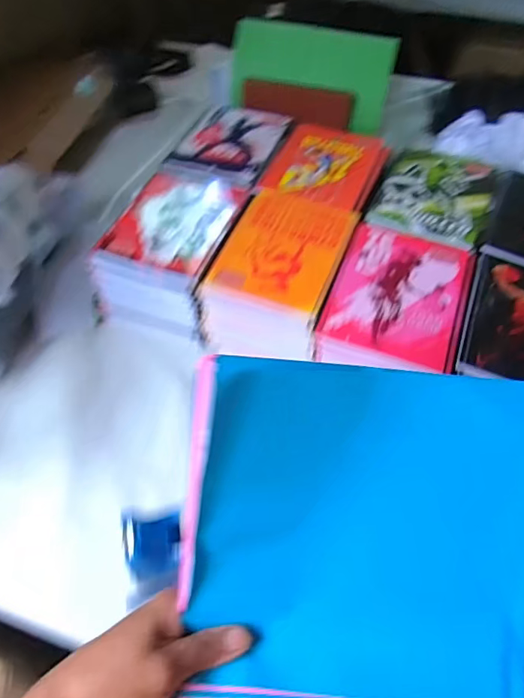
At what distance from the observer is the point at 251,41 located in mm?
811

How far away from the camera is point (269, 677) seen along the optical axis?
0.302m

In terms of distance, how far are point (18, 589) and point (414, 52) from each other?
8.410 ft

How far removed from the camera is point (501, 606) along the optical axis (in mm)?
316

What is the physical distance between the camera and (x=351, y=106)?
31.82 inches

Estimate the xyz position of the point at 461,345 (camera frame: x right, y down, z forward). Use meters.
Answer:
(0.225, -0.004, 0.530)

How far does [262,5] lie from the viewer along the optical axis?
1438mm

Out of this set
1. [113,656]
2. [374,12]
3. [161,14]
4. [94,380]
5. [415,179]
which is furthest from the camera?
[374,12]

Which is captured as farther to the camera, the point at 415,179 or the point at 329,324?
the point at 415,179

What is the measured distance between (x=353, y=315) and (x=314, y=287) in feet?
0.206

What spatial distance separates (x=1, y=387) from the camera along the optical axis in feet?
1.961

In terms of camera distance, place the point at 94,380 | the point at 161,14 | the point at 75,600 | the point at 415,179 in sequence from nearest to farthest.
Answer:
the point at 75,600 → the point at 94,380 → the point at 415,179 → the point at 161,14

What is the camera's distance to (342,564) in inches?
12.67

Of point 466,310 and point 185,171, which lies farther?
point 185,171

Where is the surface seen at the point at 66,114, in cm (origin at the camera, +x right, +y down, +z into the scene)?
(-37.0, -44.4, 88.8)

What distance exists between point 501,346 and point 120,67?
106.2 centimetres

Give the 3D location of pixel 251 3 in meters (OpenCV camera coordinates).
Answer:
(-0.033, -1.047, 1.423)

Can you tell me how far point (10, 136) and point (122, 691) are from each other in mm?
1077

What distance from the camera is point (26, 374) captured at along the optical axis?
617 mm

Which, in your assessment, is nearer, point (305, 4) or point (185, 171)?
point (185, 171)

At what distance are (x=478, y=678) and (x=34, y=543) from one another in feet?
1.498

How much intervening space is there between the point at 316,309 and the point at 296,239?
0.120 m

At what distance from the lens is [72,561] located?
525 millimetres
